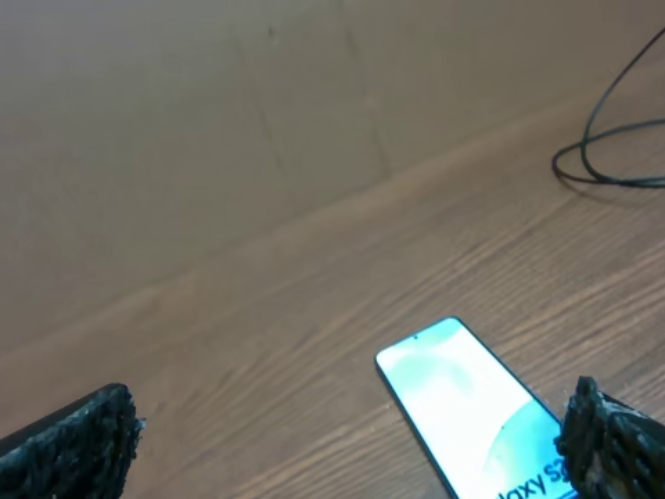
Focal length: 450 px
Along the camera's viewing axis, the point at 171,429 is 36.7cm out.
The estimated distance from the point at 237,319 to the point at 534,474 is 32.0cm.
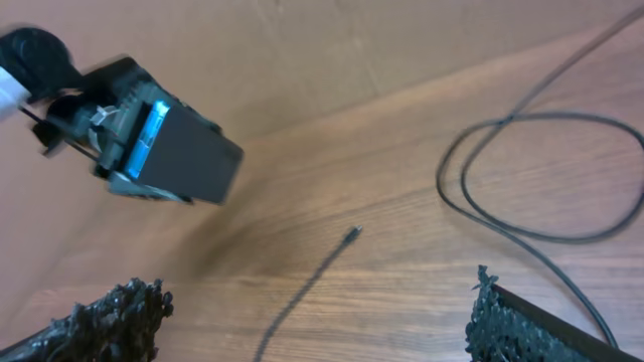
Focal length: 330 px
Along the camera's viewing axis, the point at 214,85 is 71.4cm out.
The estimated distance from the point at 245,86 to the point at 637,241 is 65.2cm.
